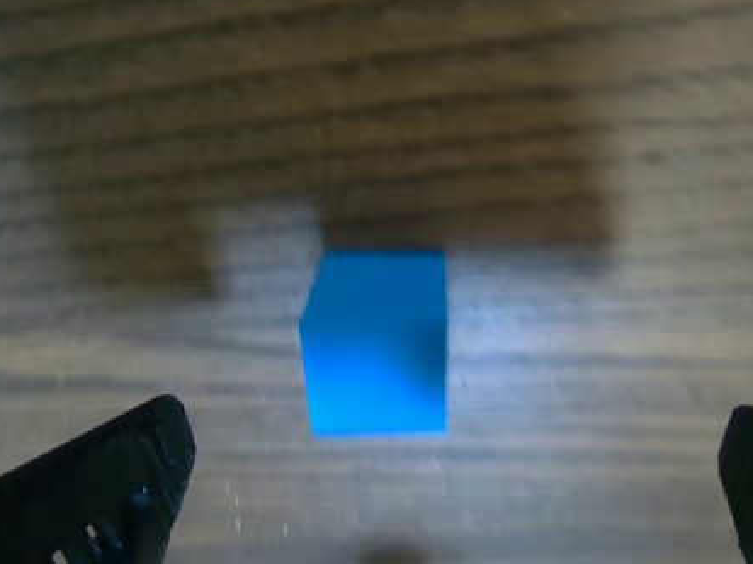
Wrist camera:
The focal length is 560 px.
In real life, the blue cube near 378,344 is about 0.037 m long.
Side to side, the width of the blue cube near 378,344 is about 0.026 m.
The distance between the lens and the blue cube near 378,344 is 0.100 m.
